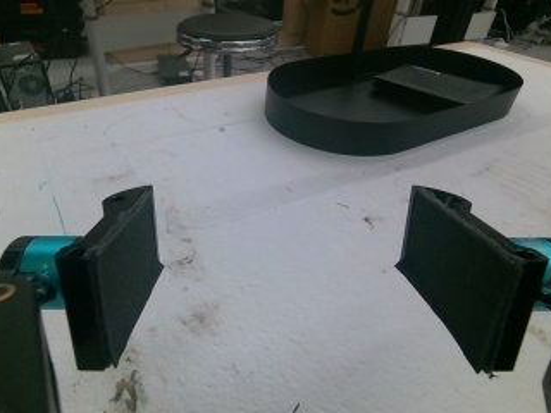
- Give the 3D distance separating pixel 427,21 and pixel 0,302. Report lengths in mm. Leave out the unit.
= 2424
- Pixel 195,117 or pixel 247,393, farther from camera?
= pixel 195,117
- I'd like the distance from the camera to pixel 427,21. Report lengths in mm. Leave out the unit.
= 2080
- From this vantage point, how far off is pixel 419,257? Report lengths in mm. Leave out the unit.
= 102
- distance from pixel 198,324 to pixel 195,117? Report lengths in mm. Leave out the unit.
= 232
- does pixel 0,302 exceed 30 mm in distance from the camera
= yes
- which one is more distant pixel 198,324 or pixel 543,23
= pixel 543,23
